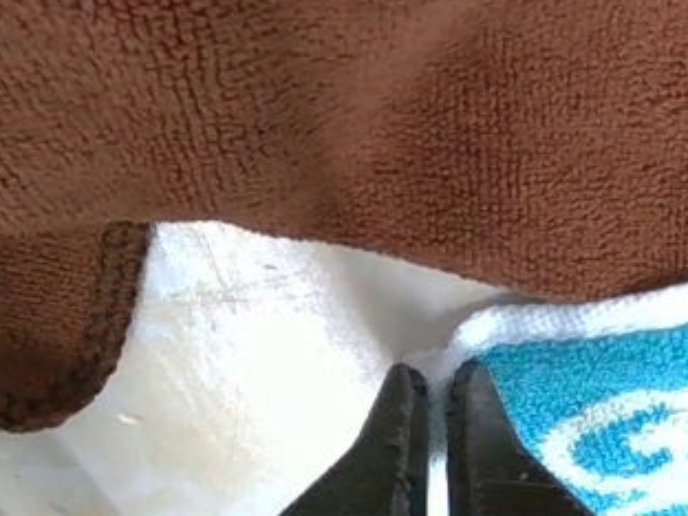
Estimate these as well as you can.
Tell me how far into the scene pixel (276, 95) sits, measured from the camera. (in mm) 109 mm.
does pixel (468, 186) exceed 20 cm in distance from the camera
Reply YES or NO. NO
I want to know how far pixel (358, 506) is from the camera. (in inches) I'd say 3.6 in.
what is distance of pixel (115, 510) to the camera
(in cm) I'd estimate 16.8 cm.
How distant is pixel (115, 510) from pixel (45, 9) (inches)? Approximately 4.0 in.
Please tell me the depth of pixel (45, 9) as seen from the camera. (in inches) Looks like 3.7 in.
